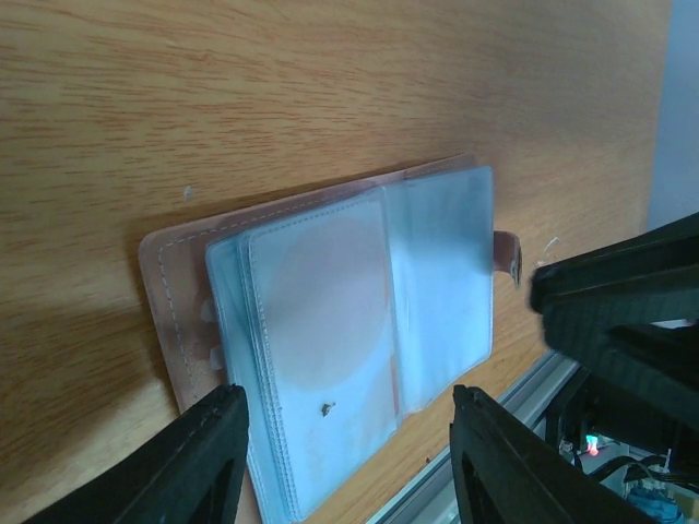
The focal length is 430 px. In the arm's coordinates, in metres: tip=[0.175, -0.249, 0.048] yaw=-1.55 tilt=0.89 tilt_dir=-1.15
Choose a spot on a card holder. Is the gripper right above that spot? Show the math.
Card holder: pixel (355, 300)
Going straight down, the gripper lands at: (265, 372)
Gap right in the picture ~ 0.036 m
Gap up in the picture ~ 0.014 m
Picture right, in the arm's axes = (cos(yaw), sin(yaw)) = (cos(-1.55), sin(-1.55)) = (0.021, -1.000)
Picture up, in the arm's axes = (-sin(yaw), cos(yaw)) = (1.000, 0.021)
Move = gap right * picture right + gap up * picture up = 0.036 * (0.021, -1.000) + 0.014 * (1.000, 0.021) = (0.015, -0.036) m
Target = tip + move = (0.175, -0.249) + (0.015, -0.036) = (0.190, -0.285) m
Length of the move = sqrt(0.015**2 + (-0.036)**2) = 0.039 m
Lined up (within 0.02 m)? 0.039 >= 0.02, so no
